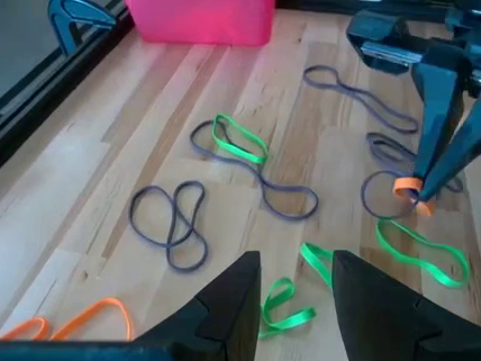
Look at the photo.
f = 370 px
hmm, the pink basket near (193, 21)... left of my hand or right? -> left
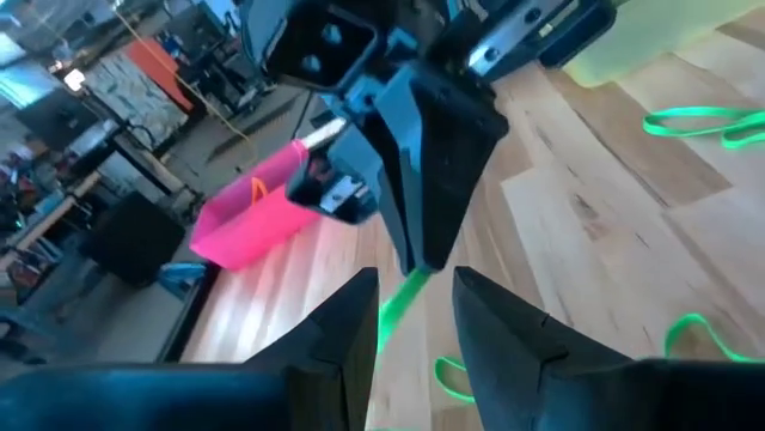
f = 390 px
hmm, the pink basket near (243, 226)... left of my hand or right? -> left
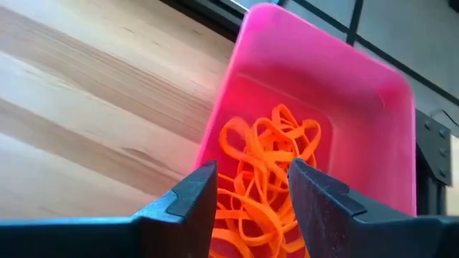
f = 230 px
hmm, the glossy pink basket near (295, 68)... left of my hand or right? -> right
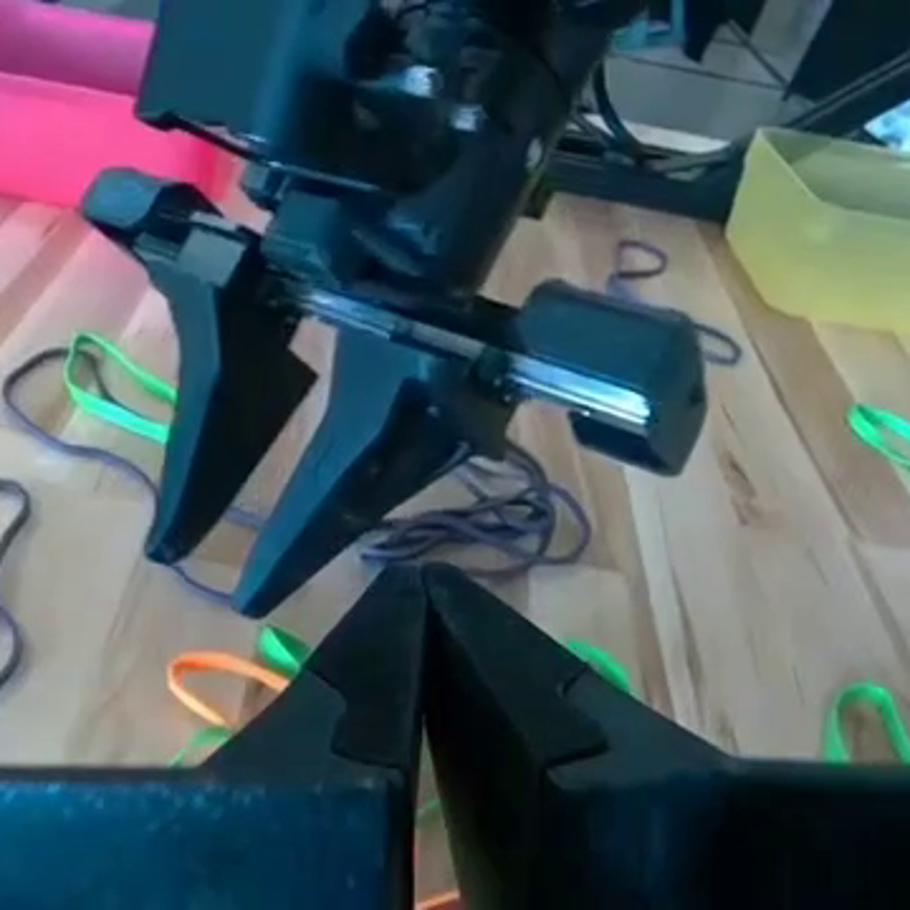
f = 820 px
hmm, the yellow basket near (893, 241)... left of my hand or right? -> right
